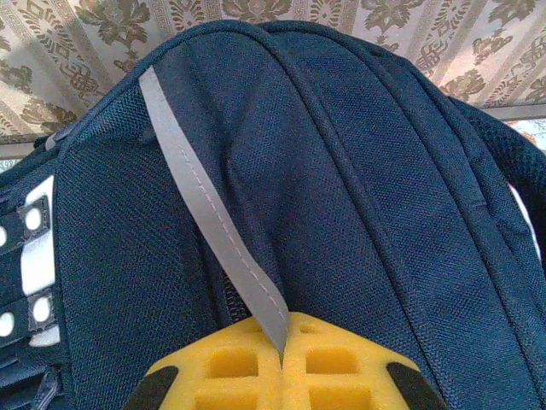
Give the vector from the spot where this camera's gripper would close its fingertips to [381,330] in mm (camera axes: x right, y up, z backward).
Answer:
(33, -7, -14)

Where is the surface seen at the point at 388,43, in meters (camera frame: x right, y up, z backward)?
(0.132, 0.190, -0.387)

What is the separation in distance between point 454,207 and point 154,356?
0.120 metres

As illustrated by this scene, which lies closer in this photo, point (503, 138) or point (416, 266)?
point (416, 266)

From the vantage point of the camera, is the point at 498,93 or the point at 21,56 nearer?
the point at 21,56

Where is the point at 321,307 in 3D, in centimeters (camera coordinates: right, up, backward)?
(1.5, -3.4, -11.2)

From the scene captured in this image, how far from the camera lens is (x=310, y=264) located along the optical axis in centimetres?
11.5

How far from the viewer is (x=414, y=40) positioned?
1.267 feet

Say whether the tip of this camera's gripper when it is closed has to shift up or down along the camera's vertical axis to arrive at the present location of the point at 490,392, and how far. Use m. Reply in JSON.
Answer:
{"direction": "down", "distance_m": 0.028}

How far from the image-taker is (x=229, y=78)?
0.127 metres

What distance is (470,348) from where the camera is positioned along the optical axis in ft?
0.365

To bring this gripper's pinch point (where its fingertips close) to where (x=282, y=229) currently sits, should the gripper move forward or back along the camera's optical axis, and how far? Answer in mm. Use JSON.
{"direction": "forward", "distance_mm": 26}

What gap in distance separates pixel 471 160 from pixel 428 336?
7.4 cm

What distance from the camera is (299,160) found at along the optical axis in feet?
0.407

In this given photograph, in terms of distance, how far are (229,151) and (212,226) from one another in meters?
0.039

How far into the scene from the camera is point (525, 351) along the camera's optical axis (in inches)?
4.49

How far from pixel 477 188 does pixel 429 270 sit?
4.2cm

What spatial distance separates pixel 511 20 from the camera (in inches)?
14.79

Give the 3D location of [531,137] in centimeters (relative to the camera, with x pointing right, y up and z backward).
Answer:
(35.8, 9.6, -46.1)

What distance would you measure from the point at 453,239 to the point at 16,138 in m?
0.564

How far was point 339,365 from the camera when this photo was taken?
0.238 feet

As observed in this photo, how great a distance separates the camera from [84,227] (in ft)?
0.416

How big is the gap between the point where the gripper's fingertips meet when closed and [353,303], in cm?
3.0

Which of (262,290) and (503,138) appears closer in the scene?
(262,290)

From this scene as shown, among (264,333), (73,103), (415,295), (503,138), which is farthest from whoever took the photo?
(73,103)

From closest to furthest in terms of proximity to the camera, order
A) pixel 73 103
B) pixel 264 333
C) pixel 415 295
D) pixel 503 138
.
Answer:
1. pixel 264 333
2. pixel 415 295
3. pixel 503 138
4. pixel 73 103

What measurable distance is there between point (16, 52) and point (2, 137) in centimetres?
16.6
